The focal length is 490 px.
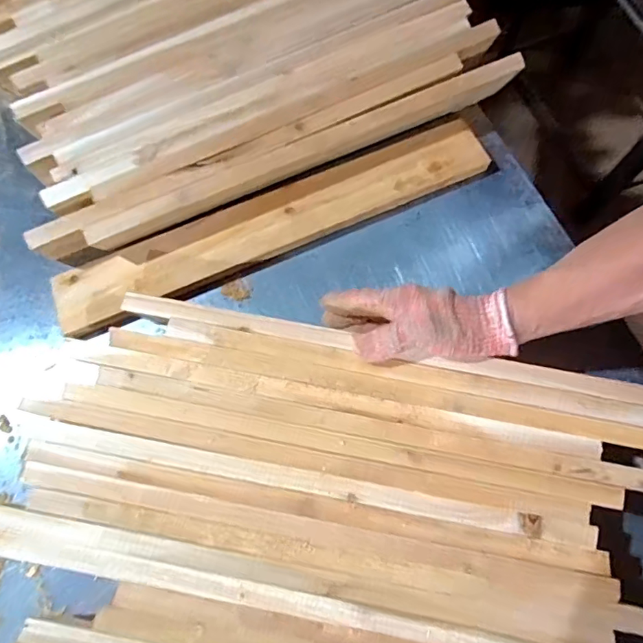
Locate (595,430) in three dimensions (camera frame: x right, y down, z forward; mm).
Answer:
(239, 95, 423)

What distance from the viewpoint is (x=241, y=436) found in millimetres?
425

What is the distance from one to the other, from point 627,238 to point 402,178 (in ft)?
0.849

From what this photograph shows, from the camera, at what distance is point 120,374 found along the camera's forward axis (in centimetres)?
44.1

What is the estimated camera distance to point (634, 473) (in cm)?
41.6

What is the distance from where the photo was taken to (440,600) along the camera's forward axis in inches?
15.27

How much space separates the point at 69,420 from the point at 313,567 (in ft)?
0.808

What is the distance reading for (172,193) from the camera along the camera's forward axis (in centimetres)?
49.5

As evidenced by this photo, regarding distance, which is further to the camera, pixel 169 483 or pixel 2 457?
pixel 2 457

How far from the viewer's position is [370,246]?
0.547 metres

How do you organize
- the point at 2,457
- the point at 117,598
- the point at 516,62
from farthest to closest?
the point at 516,62 → the point at 2,457 → the point at 117,598

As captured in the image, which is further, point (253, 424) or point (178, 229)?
point (178, 229)

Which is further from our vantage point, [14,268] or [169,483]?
[14,268]

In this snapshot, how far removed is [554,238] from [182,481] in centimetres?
46.9

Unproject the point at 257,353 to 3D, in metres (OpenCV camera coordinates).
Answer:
(-0.059, 0.029, 0.444)

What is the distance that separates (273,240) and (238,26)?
24.7 cm

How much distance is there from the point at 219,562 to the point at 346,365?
0.636 ft

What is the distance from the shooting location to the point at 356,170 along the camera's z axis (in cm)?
54.6

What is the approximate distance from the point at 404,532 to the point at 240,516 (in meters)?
0.137

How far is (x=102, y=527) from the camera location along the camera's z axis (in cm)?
40.4

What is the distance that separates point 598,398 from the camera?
0.426 m

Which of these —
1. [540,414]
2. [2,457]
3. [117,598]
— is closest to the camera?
[117,598]

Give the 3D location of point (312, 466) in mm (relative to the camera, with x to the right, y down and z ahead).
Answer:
(-8, 125, 418)
